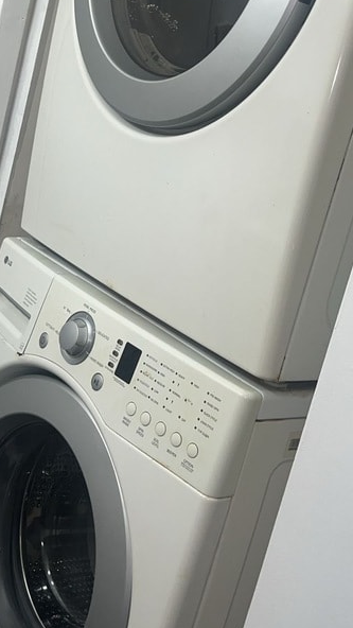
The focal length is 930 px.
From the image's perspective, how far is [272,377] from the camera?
107cm

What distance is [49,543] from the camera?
55.5 inches

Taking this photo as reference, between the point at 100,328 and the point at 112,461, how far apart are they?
0.17 metres

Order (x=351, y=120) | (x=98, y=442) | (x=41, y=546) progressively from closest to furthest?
(x=351, y=120) < (x=98, y=442) < (x=41, y=546)

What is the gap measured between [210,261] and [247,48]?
10.0 inches

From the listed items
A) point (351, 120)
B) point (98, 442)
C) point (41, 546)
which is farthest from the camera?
point (41, 546)

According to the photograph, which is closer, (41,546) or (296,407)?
(296,407)

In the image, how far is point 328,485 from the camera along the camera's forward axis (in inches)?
30.7

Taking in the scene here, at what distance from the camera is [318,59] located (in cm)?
99

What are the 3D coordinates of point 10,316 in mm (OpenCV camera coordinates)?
(-253, 3, 1415)

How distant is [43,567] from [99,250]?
1.59ft

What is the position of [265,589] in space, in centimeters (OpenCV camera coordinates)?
(8, 24, 84)

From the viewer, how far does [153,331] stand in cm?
120

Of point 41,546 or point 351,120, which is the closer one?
point 351,120

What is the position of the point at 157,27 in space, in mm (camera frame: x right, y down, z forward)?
(-26, -397, 1257)

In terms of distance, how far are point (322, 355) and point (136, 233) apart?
0.29 metres

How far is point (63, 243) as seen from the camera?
53.3 inches

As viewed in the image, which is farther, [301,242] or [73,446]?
[73,446]

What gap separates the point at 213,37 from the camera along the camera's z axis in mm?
1161

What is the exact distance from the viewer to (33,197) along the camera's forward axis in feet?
4.67

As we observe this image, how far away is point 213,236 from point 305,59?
0.78ft

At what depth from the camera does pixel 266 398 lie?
1079 millimetres

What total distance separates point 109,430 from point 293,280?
1.05 ft
